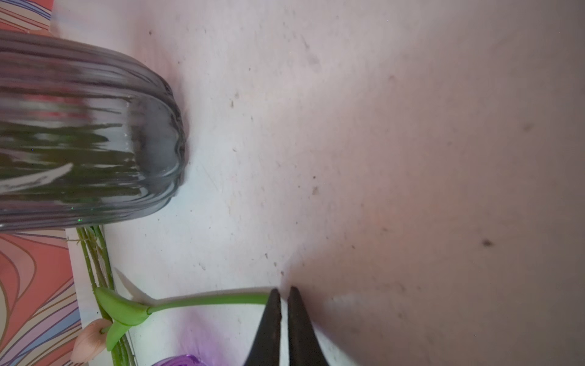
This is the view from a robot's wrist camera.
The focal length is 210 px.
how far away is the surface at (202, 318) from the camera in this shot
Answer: 14.8 cm
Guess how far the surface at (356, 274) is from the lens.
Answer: 7.8 cm
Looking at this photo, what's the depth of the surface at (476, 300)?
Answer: 5.8 cm
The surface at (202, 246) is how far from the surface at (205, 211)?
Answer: 2.4 cm
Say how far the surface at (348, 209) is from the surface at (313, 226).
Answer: 1.7 cm
